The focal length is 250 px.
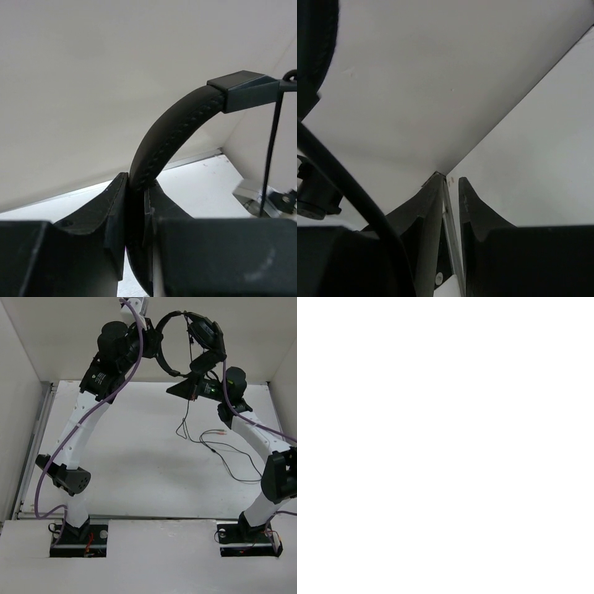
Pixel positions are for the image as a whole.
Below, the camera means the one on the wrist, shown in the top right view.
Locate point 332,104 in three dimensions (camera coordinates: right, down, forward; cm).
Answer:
(-33.5, -12.9, 74.1)

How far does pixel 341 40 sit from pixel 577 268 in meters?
0.750

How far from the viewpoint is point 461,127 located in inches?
33.54

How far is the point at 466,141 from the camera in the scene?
0.885m

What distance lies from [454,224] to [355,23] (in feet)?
1.953

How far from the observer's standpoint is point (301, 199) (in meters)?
0.463

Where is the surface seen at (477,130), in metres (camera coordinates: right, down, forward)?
(0.114, -0.065, 0.868)

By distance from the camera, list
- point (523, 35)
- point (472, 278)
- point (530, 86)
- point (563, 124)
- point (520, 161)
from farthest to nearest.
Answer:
point (530, 86)
point (523, 35)
point (520, 161)
point (563, 124)
point (472, 278)

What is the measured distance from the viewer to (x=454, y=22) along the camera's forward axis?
2.207 ft

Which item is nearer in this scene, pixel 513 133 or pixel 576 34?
pixel 513 133

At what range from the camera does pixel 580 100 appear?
1.766 feet

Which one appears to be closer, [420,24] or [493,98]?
[420,24]

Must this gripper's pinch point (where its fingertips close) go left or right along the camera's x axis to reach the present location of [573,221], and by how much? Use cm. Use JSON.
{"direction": "right", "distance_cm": 22.3}

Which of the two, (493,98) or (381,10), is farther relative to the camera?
(493,98)

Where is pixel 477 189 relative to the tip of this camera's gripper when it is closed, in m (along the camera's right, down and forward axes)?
(0.088, 0.094, 0.528)

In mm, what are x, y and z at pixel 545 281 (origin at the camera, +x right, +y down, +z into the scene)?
(12, 16, 28)

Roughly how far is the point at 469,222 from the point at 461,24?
2.312ft

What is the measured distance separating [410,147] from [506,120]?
1.118 ft

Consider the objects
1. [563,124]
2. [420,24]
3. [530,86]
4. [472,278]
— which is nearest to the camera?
[472,278]

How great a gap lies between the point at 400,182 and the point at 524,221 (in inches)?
21.79

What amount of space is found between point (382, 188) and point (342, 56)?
482mm

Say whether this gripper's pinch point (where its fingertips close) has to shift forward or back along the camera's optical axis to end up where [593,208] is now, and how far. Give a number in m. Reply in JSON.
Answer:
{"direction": "forward", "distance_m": 0.251}

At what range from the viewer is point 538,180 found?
1.717 ft

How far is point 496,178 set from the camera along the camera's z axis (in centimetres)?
64.1

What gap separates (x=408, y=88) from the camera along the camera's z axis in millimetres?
752

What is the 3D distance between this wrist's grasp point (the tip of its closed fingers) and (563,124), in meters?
0.485

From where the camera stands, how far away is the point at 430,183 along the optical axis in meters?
0.128
